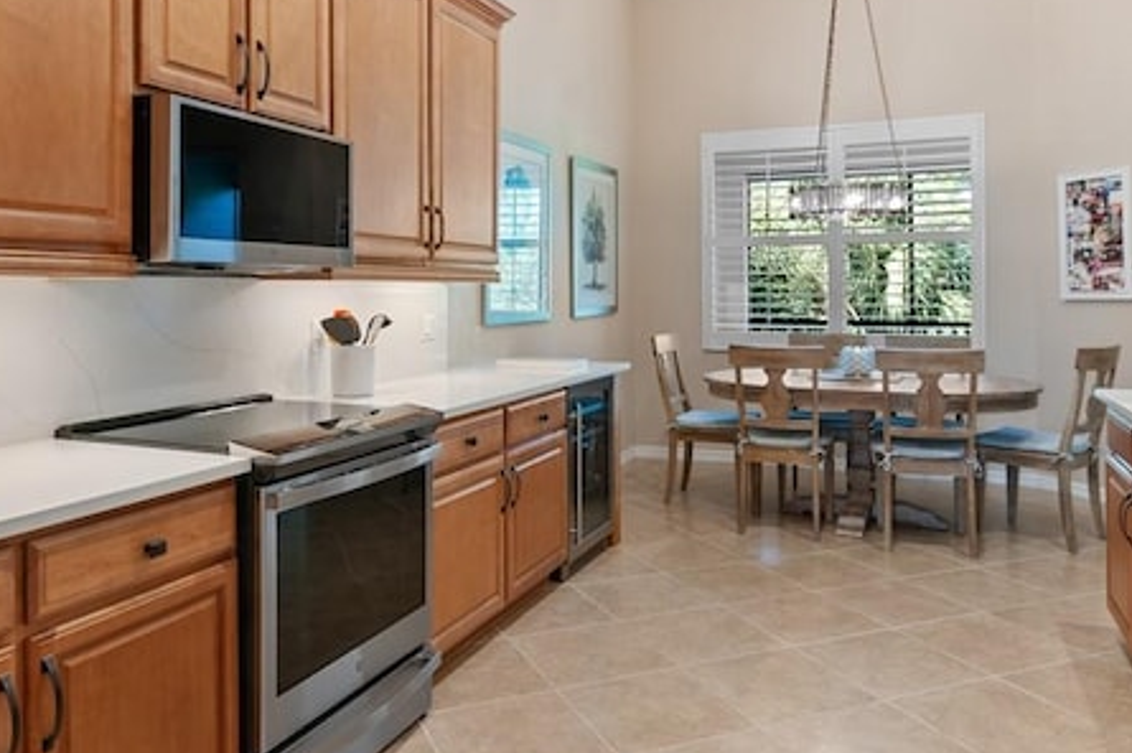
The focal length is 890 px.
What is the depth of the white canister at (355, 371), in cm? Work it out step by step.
Edge pixels: (353, 343), (353, 398)
True size ≈ 19.0 cm
Size in the image = 398 - 343 = 55 px
Depth = focal length × true size / size in the image = 890 × 19.0 / 55 = 307.5 cm
